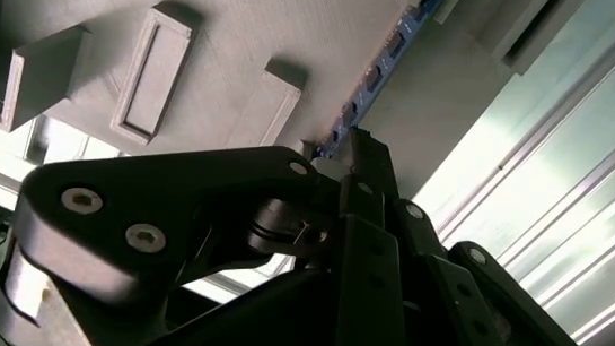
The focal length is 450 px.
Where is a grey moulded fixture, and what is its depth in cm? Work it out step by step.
Pixel: (168, 33)
Opposite edges: (128, 136), (179, 4)
Size in the image = √((179 - 128)² + (136 - 4)²) = 142 px
Physical size ≈ 5.9 cm
Depth = focal length × physical size / size in the image = 450 × 5.9 / 142 = 18.7 cm
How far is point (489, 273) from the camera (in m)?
0.114
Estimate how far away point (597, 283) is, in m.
0.248
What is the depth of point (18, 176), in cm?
23.1
